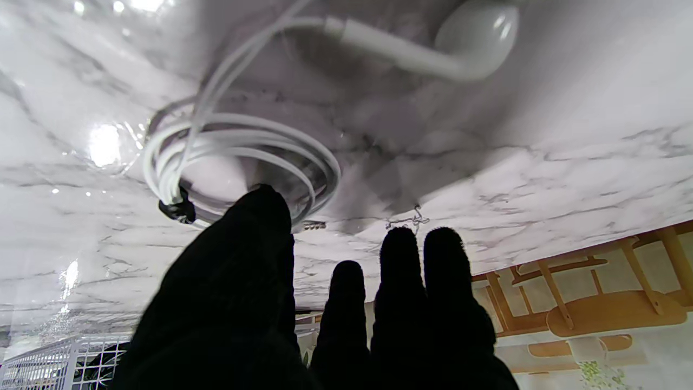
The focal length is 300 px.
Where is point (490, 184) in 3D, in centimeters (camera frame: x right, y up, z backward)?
(7.4, 1.1, -14.6)

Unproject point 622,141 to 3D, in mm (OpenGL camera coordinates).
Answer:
(120, 28, -124)

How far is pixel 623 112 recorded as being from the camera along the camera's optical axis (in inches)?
4.10

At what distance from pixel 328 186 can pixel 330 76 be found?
0.158ft

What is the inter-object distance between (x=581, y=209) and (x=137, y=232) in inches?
10.77

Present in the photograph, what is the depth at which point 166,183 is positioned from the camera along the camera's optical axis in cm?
9.6

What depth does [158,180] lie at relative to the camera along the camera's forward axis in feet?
0.31

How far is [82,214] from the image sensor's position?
116 mm

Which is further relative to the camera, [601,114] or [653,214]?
[653,214]

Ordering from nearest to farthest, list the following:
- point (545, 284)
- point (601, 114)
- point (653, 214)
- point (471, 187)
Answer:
point (601, 114)
point (471, 187)
point (653, 214)
point (545, 284)

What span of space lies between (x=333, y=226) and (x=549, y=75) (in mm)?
117

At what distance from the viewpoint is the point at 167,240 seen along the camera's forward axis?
0.499 ft

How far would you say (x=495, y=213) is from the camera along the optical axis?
18.7 centimetres

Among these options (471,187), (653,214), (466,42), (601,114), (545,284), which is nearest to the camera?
(466,42)

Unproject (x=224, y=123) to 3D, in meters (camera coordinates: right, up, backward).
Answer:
(-0.032, 0.023, -0.081)

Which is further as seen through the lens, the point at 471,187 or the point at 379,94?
the point at 471,187

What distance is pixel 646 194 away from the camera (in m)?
0.20

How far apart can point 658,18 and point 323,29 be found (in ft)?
0.27

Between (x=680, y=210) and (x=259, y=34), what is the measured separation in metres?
0.37

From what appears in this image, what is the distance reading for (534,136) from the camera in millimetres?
111

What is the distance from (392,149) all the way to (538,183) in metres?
0.10

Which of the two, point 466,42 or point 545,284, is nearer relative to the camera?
point 466,42

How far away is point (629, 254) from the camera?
490mm
